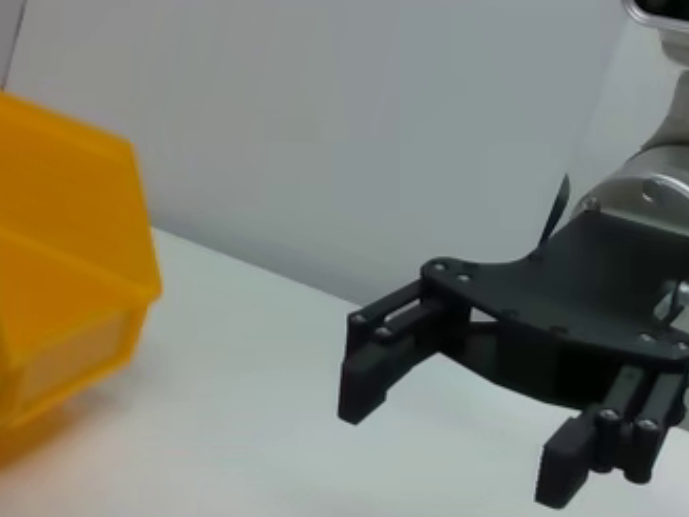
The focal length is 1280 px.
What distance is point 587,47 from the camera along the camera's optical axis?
885 millimetres

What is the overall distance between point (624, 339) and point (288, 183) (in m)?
0.56

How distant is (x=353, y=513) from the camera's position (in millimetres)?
574

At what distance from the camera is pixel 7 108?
0.58 meters

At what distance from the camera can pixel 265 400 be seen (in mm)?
669

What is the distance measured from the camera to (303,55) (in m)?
0.90

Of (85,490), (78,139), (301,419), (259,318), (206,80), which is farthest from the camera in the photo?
(206,80)

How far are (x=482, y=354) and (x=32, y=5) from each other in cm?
61.4

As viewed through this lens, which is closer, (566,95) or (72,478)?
(72,478)

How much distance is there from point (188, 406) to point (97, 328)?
0.349 ft

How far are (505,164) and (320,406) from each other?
0.29 meters

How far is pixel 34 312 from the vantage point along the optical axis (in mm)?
583

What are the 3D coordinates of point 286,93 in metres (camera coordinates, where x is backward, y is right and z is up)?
(-0.912, -0.041, 0.118)

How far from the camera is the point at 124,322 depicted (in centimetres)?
56.0

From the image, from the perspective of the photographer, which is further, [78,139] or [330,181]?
[330,181]

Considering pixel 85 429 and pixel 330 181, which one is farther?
pixel 330 181

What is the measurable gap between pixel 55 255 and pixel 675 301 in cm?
29.1

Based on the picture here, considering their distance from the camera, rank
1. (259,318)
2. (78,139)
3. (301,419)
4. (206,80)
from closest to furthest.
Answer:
(78,139)
(301,419)
(259,318)
(206,80)

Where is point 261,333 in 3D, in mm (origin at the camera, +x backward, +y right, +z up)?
(-771, -50, -45)

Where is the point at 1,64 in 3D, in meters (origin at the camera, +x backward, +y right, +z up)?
(-0.909, -0.247, 0.141)

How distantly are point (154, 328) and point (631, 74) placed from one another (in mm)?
2143

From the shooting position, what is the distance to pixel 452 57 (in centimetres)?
89.4

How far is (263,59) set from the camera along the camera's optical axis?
908mm
